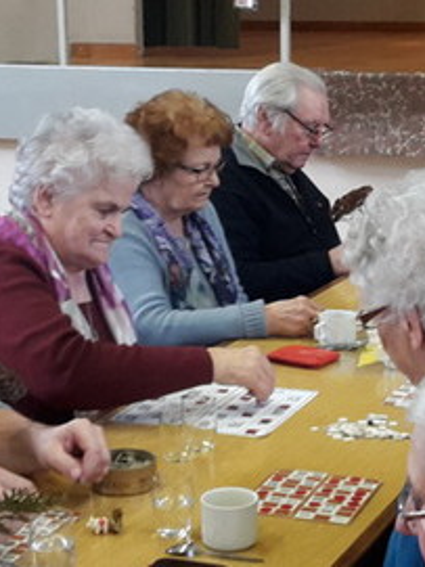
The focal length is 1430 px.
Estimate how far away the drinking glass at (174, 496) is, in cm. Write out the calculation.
Endpoints: (174, 460), (172, 542)
Real size ≈ 12.1 cm
Size in the image = √((174 − 172)² + (542 − 460)²) = 82 px
Distance from the camera = focal length × real size / size in the image = 1430 × 12.1 / 82 = 211.0 cm
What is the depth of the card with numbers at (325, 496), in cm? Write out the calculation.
Endpoints: (255, 489), (368, 502)
Real size ≈ 17.6 cm
Size in the image = √((368 − 255)² + (502 − 489)²) = 114 px
Distance from the camera = focal length × real size / size in the image = 1430 × 17.6 / 114 = 220.8 cm
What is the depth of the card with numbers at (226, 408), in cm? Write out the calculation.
Endpoints: (110, 419), (317, 391)
Real size ≈ 39.4 cm
Size in the image = √((317 − 110)² + (419 − 391)²) = 209 px
Distance from the camera = focal length × real size / size in the image = 1430 × 39.4 / 209 = 269.6 cm
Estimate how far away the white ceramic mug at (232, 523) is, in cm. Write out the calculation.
Endpoints: (229, 486), (229, 552)
Real size ≈ 9.3 cm
Size in the image = 552 − 486 = 66 px
Distance from the camera = focal length × real size / size in the image = 1430 × 9.3 / 66 = 201.5 cm
